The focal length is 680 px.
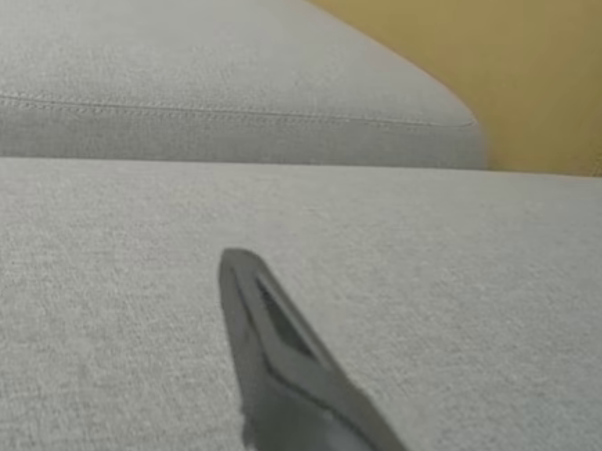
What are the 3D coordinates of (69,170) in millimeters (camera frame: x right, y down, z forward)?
(-109, -27, 314)

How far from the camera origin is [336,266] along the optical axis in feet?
0.942

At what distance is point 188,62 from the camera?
0.573 metres

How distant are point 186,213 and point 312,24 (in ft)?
1.744

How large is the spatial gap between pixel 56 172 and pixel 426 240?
0.566ft

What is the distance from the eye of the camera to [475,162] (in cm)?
72.3

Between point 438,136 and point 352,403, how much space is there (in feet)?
2.038

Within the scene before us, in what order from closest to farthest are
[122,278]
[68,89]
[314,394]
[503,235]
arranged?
[314,394] < [122,278] < [503,235] < [68,89]

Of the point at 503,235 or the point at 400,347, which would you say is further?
the point at 503,235

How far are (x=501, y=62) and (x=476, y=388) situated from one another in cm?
61.3

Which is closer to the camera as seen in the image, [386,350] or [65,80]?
[386,350]

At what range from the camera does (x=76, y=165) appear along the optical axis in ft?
1.061

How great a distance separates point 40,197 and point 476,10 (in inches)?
25.91

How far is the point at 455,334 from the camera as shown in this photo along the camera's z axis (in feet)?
0.877

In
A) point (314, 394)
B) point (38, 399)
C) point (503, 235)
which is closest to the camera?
point (314, 394)

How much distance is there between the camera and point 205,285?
0.803 ft

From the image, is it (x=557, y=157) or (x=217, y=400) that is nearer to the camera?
(x=217, y=400)

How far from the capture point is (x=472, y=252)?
335 mm

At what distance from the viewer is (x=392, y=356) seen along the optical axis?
0.242m

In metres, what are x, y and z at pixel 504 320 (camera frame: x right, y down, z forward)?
(0.072, 0.035, 0.286)

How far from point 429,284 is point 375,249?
27mm

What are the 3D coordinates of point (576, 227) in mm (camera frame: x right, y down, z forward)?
(136, 1, 407)

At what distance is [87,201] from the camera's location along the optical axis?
0.926ft
